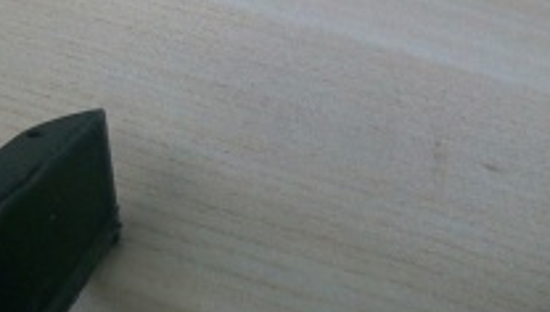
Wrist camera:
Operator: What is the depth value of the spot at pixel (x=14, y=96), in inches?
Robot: The depth is 4.5 in.
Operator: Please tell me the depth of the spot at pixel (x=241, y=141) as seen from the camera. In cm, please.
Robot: Somewhere near 10.7 cm.
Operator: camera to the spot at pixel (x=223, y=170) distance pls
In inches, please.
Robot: 4.2 in, roughly.
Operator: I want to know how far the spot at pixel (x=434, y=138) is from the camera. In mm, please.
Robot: Approximately 104 mm.
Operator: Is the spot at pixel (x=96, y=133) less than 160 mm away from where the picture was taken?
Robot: Yep.
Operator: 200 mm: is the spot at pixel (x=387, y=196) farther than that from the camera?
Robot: Nope.
